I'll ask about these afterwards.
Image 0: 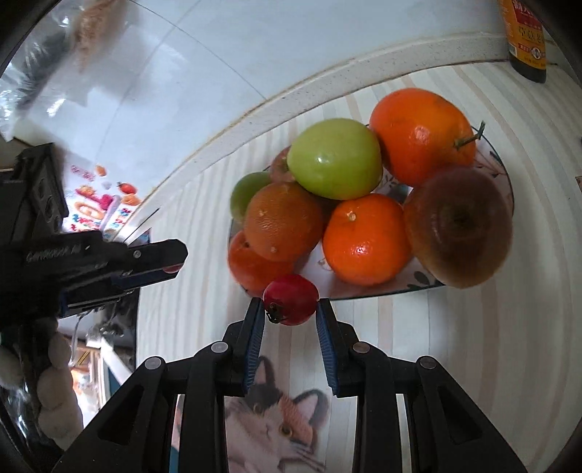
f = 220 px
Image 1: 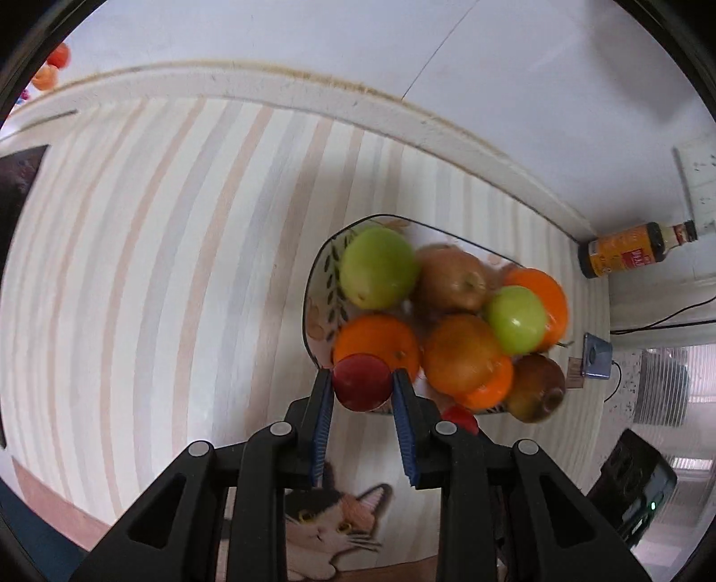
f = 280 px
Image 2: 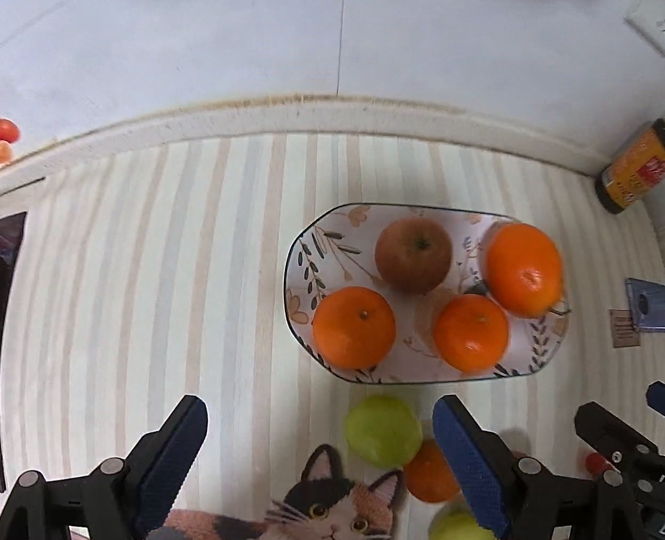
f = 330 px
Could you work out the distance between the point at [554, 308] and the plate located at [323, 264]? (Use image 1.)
204 mm.

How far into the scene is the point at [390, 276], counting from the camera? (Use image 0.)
133 mm.

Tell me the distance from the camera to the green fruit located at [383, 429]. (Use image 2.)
207 mm.

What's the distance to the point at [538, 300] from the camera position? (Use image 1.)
175 mm.

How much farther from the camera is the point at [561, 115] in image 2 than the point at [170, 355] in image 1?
124 mm.

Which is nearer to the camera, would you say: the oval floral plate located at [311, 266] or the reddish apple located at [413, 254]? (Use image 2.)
The reddish apple.

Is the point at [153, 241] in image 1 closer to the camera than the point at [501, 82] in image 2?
Yes.

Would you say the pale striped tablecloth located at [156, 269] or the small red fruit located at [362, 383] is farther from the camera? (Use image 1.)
The pale striped tablecloth.

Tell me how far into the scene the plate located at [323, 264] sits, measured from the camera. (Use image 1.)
196 mm.

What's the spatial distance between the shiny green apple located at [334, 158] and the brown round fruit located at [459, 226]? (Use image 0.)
78 mm.

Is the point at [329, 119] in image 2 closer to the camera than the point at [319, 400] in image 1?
No.

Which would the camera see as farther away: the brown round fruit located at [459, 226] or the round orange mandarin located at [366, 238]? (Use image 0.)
The round orange mandarin.

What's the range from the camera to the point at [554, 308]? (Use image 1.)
203 mm.

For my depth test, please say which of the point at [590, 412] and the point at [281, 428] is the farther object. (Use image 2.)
The point at [281, 428].

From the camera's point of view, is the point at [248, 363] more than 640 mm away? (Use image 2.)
No.

